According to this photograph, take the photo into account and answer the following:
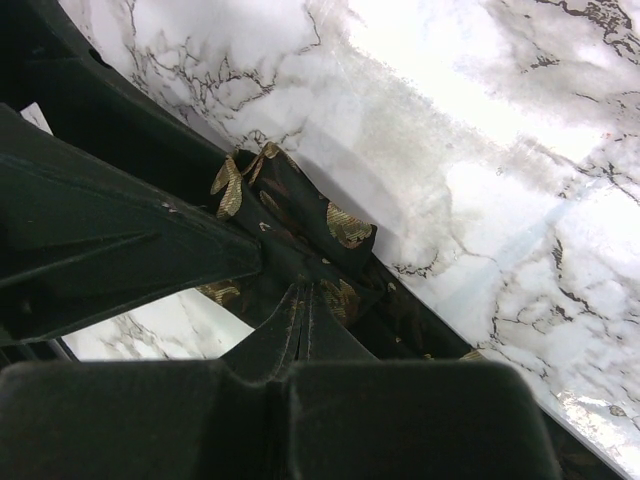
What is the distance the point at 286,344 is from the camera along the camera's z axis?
0.089 m

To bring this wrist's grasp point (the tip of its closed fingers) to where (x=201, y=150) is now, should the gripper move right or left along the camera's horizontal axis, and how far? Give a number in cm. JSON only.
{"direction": "left", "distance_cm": 4.3}

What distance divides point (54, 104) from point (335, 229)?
0.112 m

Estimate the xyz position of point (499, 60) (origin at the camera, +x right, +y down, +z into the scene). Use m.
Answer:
(0.061, -0.062, 0.133)

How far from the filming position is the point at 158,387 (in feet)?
0.107

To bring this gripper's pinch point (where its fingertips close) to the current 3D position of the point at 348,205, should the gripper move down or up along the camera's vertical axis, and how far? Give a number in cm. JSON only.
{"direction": "up", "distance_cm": 3.5}

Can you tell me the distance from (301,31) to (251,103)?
0.122 ft

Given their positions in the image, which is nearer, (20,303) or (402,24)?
(20,303)

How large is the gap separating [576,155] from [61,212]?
0.518ft

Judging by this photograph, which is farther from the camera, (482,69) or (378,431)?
(482,69)

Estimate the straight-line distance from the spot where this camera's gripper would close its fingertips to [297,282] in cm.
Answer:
1.0

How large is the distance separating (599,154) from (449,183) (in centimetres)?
4.7

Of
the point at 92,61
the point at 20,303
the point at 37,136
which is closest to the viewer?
the point at 37,136

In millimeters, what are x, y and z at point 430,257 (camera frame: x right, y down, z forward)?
(42, 6, 153)

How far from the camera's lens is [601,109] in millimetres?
123

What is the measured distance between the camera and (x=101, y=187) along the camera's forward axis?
0.105 meters

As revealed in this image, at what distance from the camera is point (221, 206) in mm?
140

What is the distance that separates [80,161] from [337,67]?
0.101 metres

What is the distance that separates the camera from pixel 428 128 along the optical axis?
146 millimetres

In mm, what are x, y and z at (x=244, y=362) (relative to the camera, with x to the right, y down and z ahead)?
(-16, 24, 78)

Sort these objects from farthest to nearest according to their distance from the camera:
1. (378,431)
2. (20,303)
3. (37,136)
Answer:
(20,303) > (37,136) > (378,431)

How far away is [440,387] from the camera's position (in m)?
0.032

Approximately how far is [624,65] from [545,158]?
0.110ft

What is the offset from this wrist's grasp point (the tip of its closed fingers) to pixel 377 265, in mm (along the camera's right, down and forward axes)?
(28, -10, 11)

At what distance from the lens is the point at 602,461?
137mm

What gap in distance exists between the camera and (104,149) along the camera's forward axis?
0.152 metres
